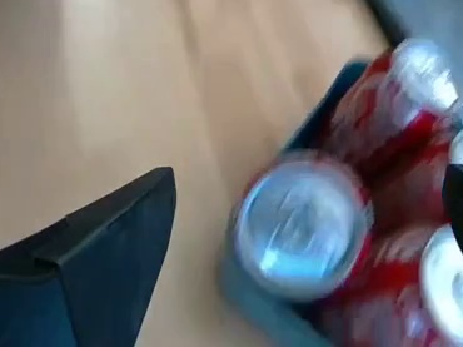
- Jaw opening for the soda can at 300,227 (mm)? Answer in a sentence.
- I'd put it at 61 millimeters.
- Compute the depth of the red Coca-Cola can at 401,98 in camera coordinates. Give it in mm. Tell me briefly.
- About 246 millimeters from the camera.
- Estimate the distance that separates the soda can at 300,227 and the red Coca-Cola can at 401,98. Give it in mm. Tell me briefly.
- Best guess: 108 millimeters.
